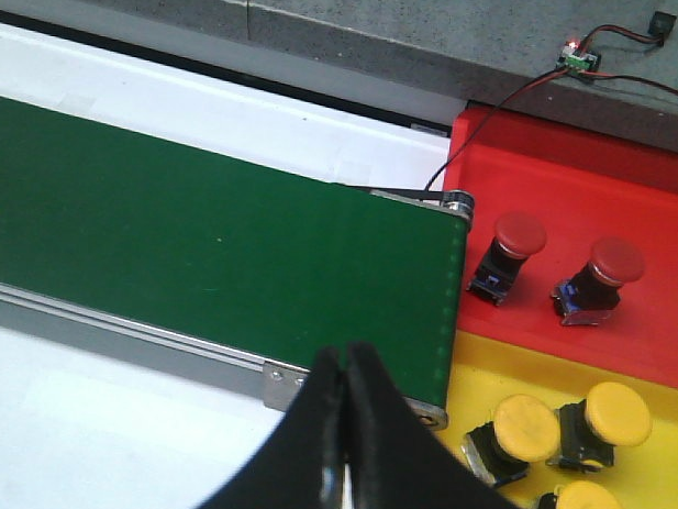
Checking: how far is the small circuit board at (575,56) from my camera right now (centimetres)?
46.7 centimetres.
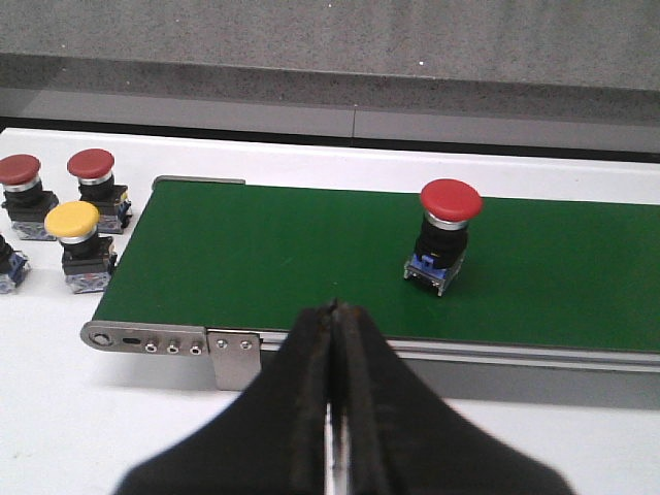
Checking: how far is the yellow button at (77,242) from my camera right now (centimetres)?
38.9 centimetres.
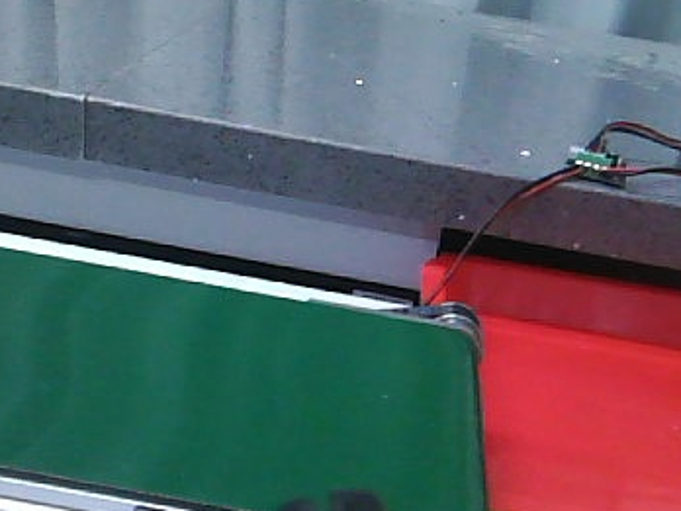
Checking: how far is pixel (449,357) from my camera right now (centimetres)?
39.8 centimetres.
